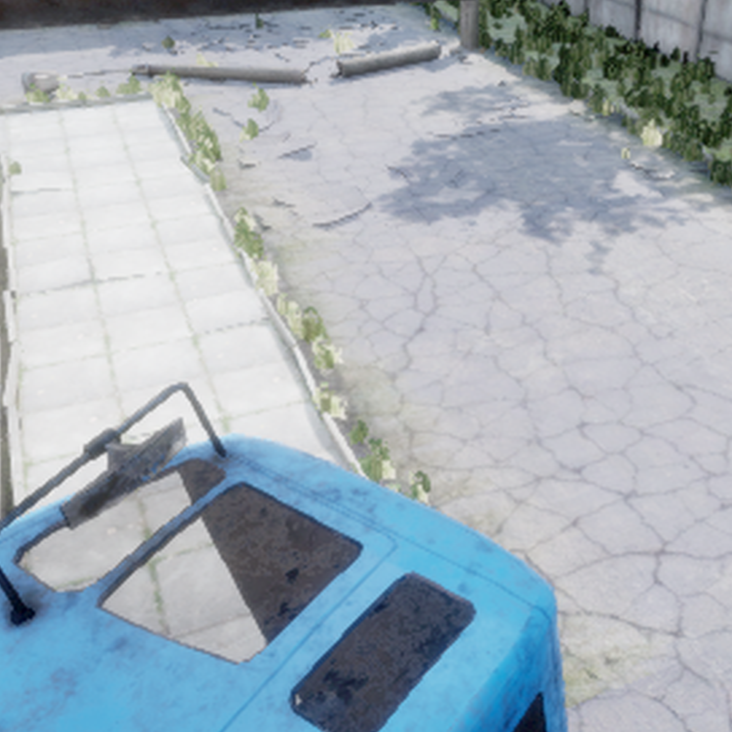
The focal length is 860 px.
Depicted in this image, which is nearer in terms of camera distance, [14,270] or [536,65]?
[14,270]

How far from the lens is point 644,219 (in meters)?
14.0

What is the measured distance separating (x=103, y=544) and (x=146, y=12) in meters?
5.88

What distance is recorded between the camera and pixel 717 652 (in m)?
6.43

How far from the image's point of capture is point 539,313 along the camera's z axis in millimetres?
11546

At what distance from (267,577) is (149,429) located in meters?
5.60

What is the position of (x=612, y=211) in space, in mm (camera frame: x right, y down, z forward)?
(4193, -2575, 14382)

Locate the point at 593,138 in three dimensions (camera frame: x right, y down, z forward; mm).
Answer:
(4701, -4563, 17605)

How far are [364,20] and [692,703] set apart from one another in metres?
24.9

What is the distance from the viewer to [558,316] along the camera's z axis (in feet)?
37.5

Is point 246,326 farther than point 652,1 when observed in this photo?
No

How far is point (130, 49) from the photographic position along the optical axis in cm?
2514

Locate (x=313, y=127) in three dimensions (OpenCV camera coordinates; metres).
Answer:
(-0.87, -4.75, 18.91)

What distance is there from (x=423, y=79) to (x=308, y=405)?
13940 mm

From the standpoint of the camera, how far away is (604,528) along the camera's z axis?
25.7ft

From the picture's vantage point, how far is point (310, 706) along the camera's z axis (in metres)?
3.08

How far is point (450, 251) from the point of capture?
527 inches

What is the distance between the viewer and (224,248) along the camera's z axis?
550 inches

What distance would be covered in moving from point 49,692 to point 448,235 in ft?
38.0

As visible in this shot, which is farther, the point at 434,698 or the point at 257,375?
the point at 257,375

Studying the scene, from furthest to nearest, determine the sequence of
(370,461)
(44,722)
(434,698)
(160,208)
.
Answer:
(160,208) > (370,461) > (44,722) > (434,698)

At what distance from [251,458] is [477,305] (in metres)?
8.41

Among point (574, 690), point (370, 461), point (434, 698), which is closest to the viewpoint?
point (434, 698)
